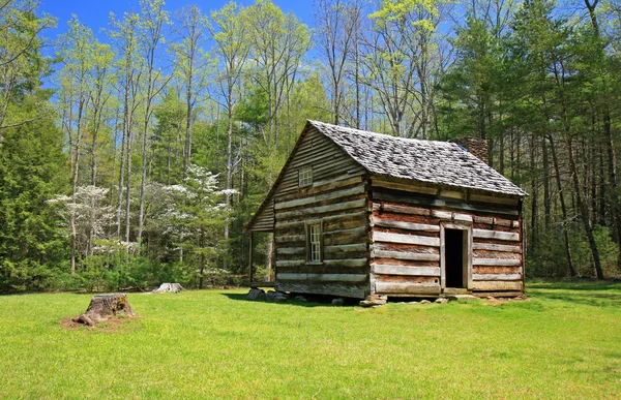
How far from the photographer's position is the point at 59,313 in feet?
41.8

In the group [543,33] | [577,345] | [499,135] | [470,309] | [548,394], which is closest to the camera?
[548,394]

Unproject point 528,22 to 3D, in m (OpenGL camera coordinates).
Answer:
(12.98, 10.60, -29.55)

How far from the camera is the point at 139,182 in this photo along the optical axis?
43.7 m

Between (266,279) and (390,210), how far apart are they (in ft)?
58.5

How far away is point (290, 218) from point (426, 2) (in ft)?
72.4

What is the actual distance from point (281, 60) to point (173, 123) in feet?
57.1

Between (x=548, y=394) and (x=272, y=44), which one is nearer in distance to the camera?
(x=548, y=394)

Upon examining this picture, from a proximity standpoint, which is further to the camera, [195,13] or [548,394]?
[195,13]

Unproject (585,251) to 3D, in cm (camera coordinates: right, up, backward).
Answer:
(1600, -301, -2888)

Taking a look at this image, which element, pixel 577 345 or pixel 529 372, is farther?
pixel 577 345

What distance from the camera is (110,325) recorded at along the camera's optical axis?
9.95 m

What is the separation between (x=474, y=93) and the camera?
110ft

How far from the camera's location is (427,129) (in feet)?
141

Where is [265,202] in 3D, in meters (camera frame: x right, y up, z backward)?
(-1.93, -0.09, -21.31)

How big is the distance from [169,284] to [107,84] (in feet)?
58.4

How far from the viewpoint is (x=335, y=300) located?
16.7 m

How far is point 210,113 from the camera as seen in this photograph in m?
53.9

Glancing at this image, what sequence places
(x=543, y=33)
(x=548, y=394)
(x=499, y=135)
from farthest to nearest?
(x=499, y=135) > (x=543, y=33) > (x=548, y=394)

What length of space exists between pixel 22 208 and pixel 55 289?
18.4ft

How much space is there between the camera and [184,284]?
29.2 meters

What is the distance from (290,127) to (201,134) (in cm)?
1479

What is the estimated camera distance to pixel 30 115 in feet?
96.8
